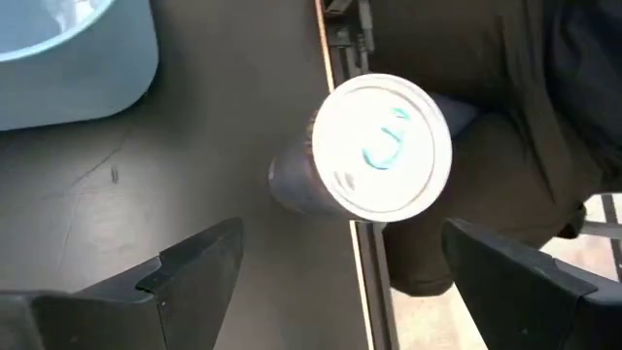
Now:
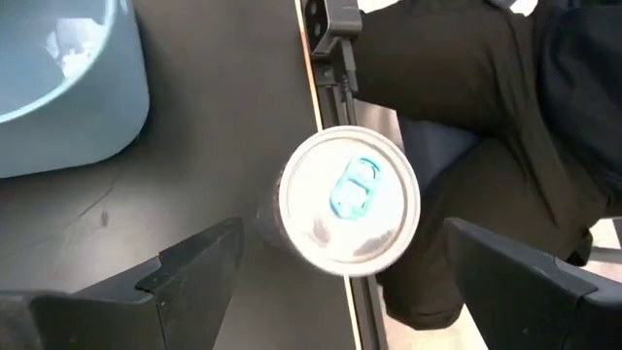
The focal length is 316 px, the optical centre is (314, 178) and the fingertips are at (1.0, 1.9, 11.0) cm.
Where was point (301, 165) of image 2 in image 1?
[332, 113]
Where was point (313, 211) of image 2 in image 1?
[345, 158]
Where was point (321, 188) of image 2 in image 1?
[352, 136]
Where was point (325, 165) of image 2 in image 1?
[359, 113]
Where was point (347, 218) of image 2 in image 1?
[378, 167]
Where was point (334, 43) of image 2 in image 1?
[350, 1]
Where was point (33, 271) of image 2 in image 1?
[42, 229]
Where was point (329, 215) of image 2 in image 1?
[361, 162]
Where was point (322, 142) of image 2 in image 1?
[352, 90]
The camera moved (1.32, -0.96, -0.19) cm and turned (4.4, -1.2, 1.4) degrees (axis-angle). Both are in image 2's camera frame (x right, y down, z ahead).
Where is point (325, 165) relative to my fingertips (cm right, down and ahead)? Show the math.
In image 1: (359, 113)
Lens distortion: small
Without the rotation = (359, 113) rotated by (-4.4, 1.2, -1.4) degrees = (364, 137)
Disparity in x = 364 − 325 = 39 px
Pixels from centre = 364 − 314 = 50 px
Depth = (focal length × move right − pixels from centre × move ahead) / disparity = (316 × 1.32 − 50 × (-0.19)) / 39 = (417.12 − (-9.5)) / 39 = 426.62 / 39 = 10.9 cm
Right of the camera = (x − centre x) × depth / focal length = (325 − 314) × 10.9 / 316 = 0.4 cm
Down from the camera = (y − centre y) × depth / focal length = (165 − 178) × 10.9 / 316 = -0.4 cm
From the fingertips = (right, down, depth) − fingertips = (0.4, -0.4, 10.9) − (1.0, 1.9, 11.0) = (-0.6, -2.3, -0.1) cm
Is that point where the fingertips would close? no
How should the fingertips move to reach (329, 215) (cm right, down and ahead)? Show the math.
In image 1: (361, 162)
Lens distortion: small
Without the rotation = (361, 162) rotated by (-4.4, 1.2, -1.4) degrees = (368, 185)
Disparity in x = 368 − 329 = 39 px
Pixels from centre = 368 − 314 = 54 px
Depth = (focal length × move right − pixels from centre × move ahead) / disparity = (316 × 1.32 − 54 × (-0.19)) / 39 = (417.12 − (-10.26)) / 39 = 427.38 / 39 = 11.0 cm
Right of the camera = (x − centre x) × depth / focal length = (329 − 314) × 11.0 / 316 = 0.5 cm
Down from the camera = (y − centre y) × depth / focal length = (215 − 178) × 11.0 / 316 = 1.3 cm
From the fingertips = (right, down, depth) − fingertips = (0.5, 1.3, 11.0) − (1.0, 1.9, 11.0) = (-0.5, -0.6, 0.0) cm
Is that point where the fingertips would close? yes
